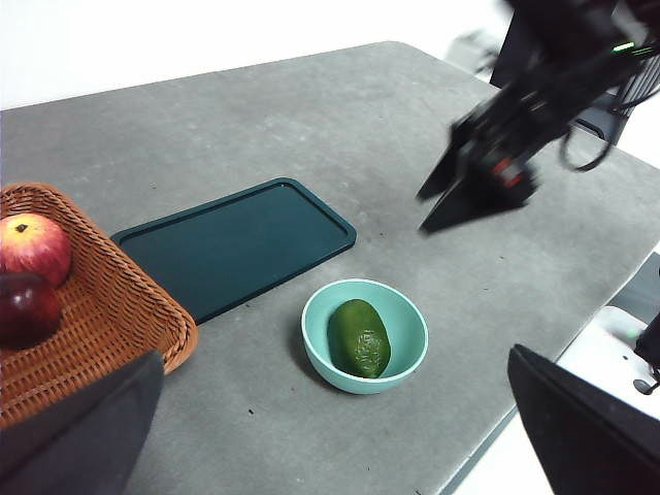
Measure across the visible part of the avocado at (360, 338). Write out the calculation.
Actual size ≈ 6.0 cm
Edges: (328, 338), (387, 338)
Size in the image = 387 − 328 = 59 px
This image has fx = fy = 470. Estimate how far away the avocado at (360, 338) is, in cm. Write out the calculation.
Depth = focal length × actual size ÷ size in the image = 470 × 6.0 ÷ 59 = 47.8 cm
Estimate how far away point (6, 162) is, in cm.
62.3
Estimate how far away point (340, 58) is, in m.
1.08
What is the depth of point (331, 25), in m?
1.07
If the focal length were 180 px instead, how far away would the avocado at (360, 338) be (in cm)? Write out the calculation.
Depth = focal length × actual size ÷ size in the image = 180 × 6.0 ÷ 59 = 18.3 cm
